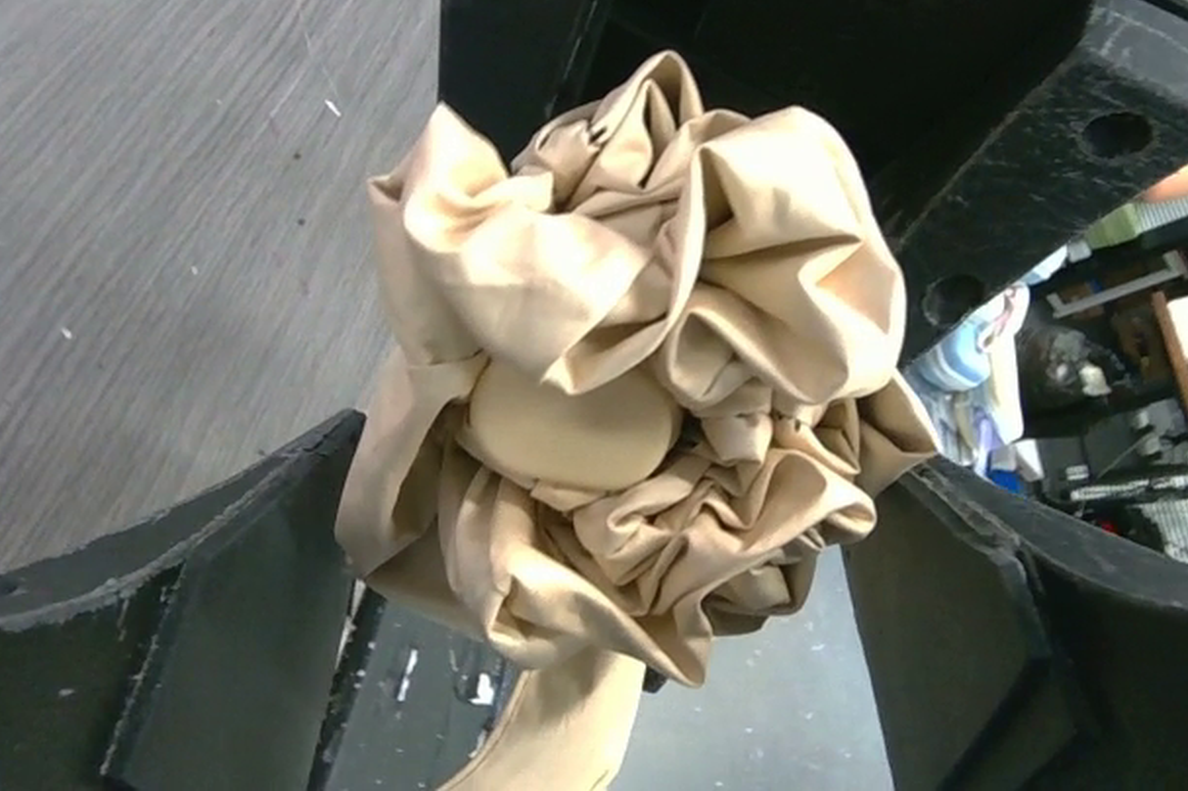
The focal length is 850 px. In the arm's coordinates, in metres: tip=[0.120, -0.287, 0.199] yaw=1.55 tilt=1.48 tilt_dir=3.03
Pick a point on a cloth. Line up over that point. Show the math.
Cloth: at (646, 419)
Spot straight below the gripper: (174, 611)
Gap right in the image: about -0.037 m, ignoring height (the point only appears right of the landing spot because of the viewpoint)
Gap up in the image: about -0.025 m, ignoring height (the point only appears above the landing spot because of the viewpoint)
Image right, in the arm's axes = (cos(yaw), sin(yaw)) = (cos(1.55), sin(1.55)) = (0.021, 1.000)
Image up, in the arm's axes = (-sin(yaw), cos(yaw)) = (-1.000, 0.021)
Move = gap right * image right + gap up * image up = -0.037 * (0.021, 1.000) + (-0.025) * (-1.000, 0.021) = (0.024, -0.038) m
Goal = tip + move = (0.120, -0.287) + (0.024, -0.038) = (0.144, -0.325) m
Length of the move = sqrt(0.024^2 + (-0.038)^2) = 0.045 m
Lined up to begin with (within 0.02 m)? 0.045 >= 0.02, so no
